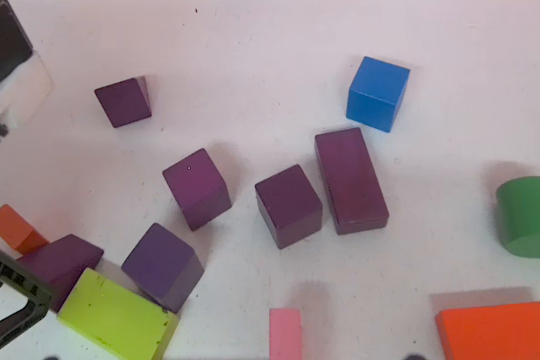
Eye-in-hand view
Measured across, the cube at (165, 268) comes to 39mm.
